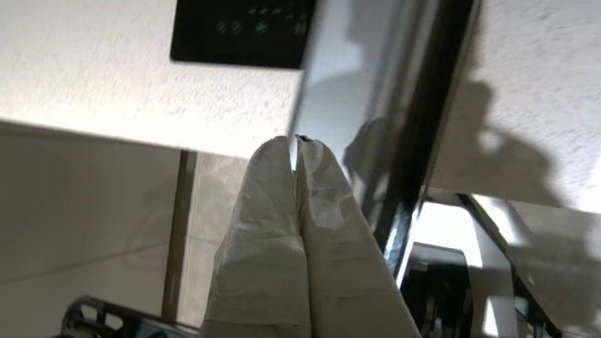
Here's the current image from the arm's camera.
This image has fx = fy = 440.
Query: If I'm looking through this camera, how far away is point (25, 110)?
1. 0.61m 2. 1.13m
Result: 1.
Query: I'd like to know which is nearer the camera: point (475, 156) or point (202, 133).
1. point (475, 156) 2. point (202, 133)
Result: 1.
Query: Would you say point (159, 135) or point (546, 162) is farther from the camera?
1. point (159, 135) 2. point (546, 162)
Result: 1.
Query: Please tell me the depth of point (487, 96) as seen from the camera.
1. 0.22m 2. 0.40m
Result: 2.
Query: Tell me how far into the scene point (129, 21) sits, measured from the camera.
1. 0.54m 2. 0.27m 3. 0.13m
Result: 1.
Query: I need the actual distance from point (129, 21) to point (25, 110), not the on-screen one.
1. 0.47m 2. 0.23m
Result: 2.
